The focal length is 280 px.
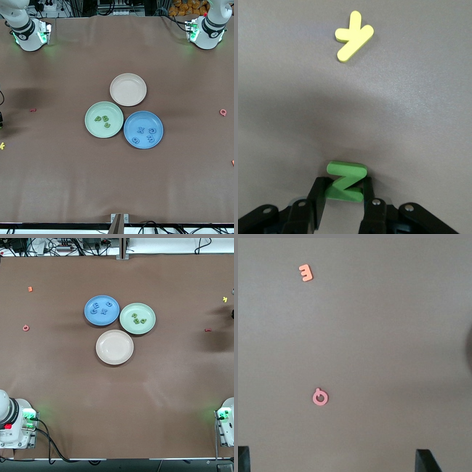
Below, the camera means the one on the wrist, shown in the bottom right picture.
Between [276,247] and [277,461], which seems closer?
[276,247]

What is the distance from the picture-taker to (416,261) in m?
0.584

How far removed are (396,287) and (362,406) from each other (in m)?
0.266

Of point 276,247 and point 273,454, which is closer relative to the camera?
point 276,247

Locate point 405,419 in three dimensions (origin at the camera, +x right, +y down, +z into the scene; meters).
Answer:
(0.112, 0.142, 0.624)

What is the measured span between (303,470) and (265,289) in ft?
1.356

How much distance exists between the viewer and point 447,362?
60.8cm

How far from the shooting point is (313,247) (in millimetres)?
583

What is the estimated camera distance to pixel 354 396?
0.620 meters

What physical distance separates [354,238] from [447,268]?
20.1 centimetres

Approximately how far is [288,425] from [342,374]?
6.64 inches

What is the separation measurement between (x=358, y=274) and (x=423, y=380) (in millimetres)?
264

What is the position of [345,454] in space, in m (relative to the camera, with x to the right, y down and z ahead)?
(-0.022, 0.225, 0.636)

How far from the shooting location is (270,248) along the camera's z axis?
1.918ft

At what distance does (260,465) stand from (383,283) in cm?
49.3

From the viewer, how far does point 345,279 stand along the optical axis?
0.590m

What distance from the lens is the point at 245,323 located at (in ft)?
1.980

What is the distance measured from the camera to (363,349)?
1.992ft

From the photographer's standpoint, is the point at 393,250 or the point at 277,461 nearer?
the point at 393,250

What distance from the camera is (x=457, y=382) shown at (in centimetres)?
61.3

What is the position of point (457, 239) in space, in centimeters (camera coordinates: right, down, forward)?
(21.1, -23.6, 57.8)
